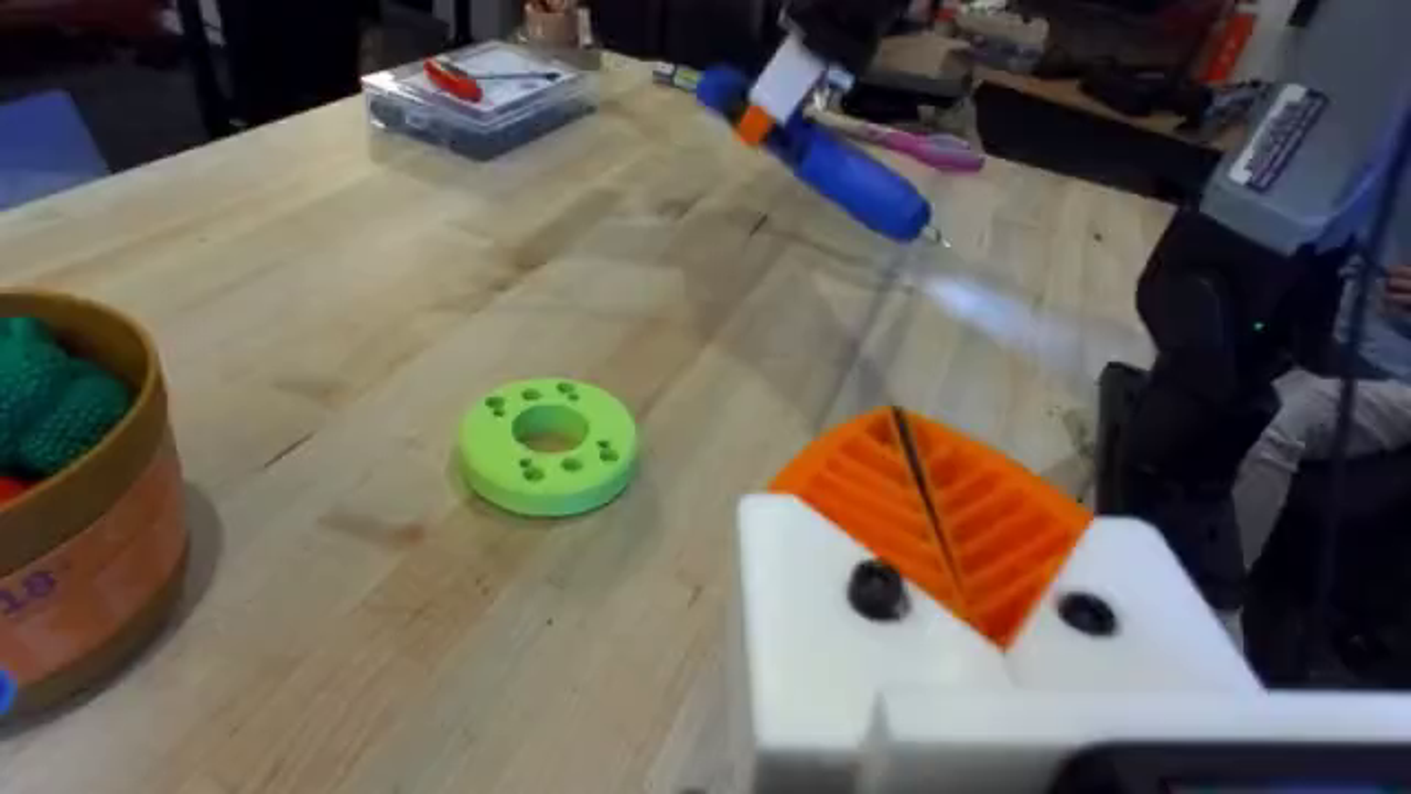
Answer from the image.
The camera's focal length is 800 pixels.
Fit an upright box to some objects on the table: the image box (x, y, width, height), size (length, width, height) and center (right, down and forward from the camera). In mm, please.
green plastic ring: [459, 379, 178, 137]; [84, 82, 21]; [-79, 27, 400] mm

